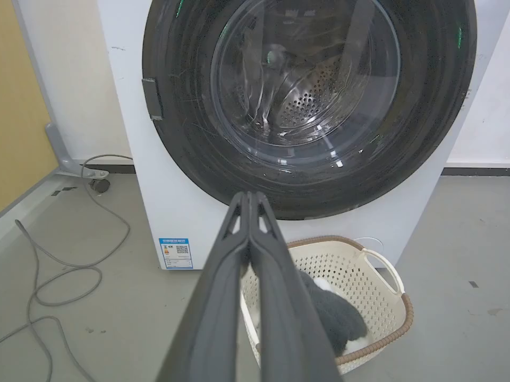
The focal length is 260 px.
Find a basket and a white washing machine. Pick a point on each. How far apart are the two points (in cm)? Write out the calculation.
Basket: pixel (329, 256), depth ≈ 61.6 cm
White washing machine: pixel (296, 98), depth ≈ 47.9 cm
Gap across the image ≈ 34.4 cm
Depth gap = 61.6 - 47.9 = 13.7 cm
Straight-line distance = sqrt(gap across the image^2 + depth gap^2) = sqrt(34.4^2 + 13.7^2) = 37.0 cm
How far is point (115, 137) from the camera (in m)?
1.042
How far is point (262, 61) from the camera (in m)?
0.438
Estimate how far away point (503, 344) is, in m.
0.544
